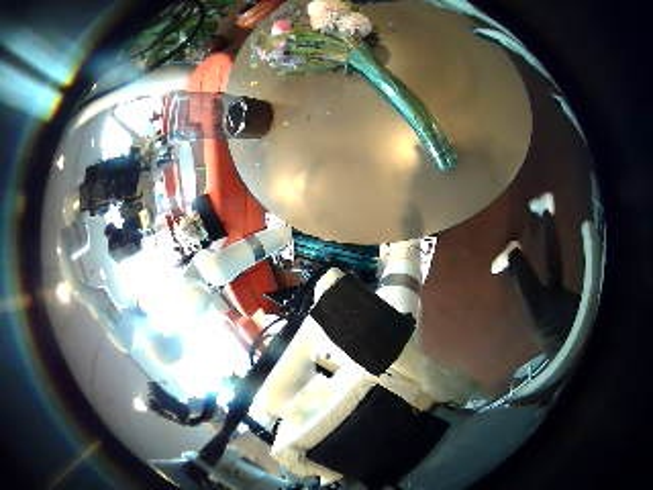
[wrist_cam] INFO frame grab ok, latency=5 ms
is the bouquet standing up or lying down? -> lying down
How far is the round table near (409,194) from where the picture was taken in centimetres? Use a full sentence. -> Relative to the camera, the round table near (409,194) sits at a depth of 25.9 cm.
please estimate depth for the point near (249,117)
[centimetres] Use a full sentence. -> The point near (249,117) lies at roughly 28.8 cm from the camera.
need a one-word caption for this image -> Flowers
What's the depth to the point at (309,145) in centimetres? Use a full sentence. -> The picture puts the point at (309,145) at a depth of 32.6 cm.
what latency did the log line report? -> The log reported a latency of 5 ms.
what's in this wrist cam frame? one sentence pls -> A fisheye view of a round table with a bunch of flowers and a dark cup-like object on it, with white and black robot parts in the foreground and a cluttered room around it.
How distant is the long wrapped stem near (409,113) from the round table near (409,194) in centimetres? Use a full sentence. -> The distance separating the round table near (409,194) and the long wrapped stem near (409,113) is roughly 14.6 cm.
